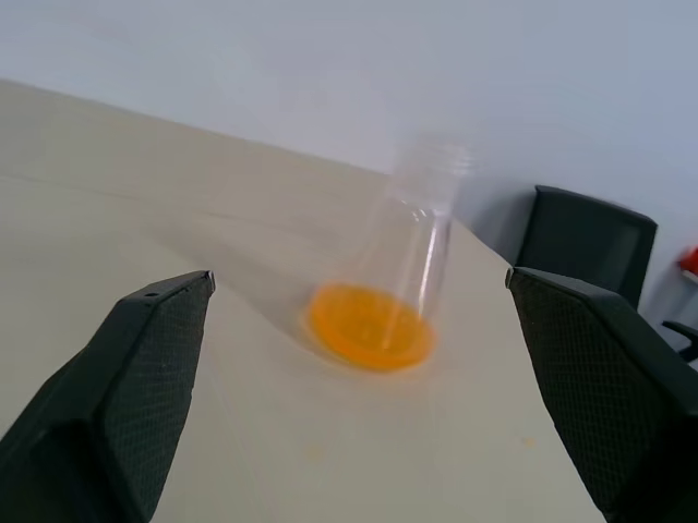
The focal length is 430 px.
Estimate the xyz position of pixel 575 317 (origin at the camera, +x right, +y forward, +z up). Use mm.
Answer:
(40, 75, -10)

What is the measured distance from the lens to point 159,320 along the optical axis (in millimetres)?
72

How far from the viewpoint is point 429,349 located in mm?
330

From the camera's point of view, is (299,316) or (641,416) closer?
(641,416)

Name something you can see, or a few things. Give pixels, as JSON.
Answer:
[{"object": "flask", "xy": [409, 256]}]

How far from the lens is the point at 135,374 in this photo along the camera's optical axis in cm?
6.3

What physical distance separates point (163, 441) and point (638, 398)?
0.241 feet

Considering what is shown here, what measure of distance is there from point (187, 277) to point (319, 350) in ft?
0.728

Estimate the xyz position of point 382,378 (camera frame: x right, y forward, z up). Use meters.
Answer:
(0.027, 0.299, -0.081)

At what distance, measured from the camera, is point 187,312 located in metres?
0.087

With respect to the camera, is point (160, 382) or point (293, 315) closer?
point (160, 382)

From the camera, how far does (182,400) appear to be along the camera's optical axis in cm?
8.2

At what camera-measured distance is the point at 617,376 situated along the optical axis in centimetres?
6.4

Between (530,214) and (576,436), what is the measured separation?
100.9cm

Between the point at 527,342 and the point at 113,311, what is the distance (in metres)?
0.082

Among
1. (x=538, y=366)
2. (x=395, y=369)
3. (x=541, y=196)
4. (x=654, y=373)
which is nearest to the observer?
(x=654, y=373)

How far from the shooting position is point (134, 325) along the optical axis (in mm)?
68

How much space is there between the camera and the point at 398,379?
301 mm
